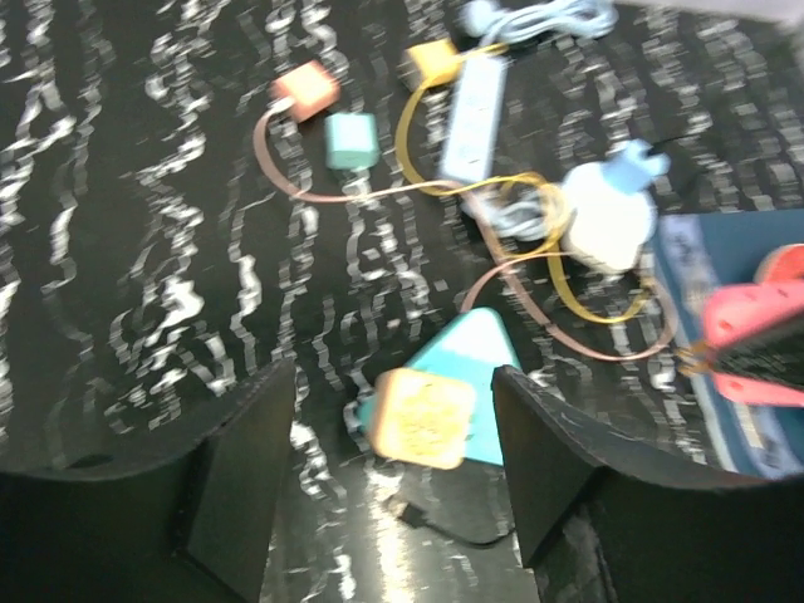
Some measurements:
[request] If I drag the orange plug @ 314,91 straight away from the white adapter @ 612,210, which way does it move in the image, right or left?
[A] left [B] right
[reply] A
[request] From the viewpoint of someone standing in front of the camera but facing toward the lens, on which side, left or right, does the orange plug @ 314,91 sit relative to the white adapter @ 612,210?
[A] left [B] right
[reply] B
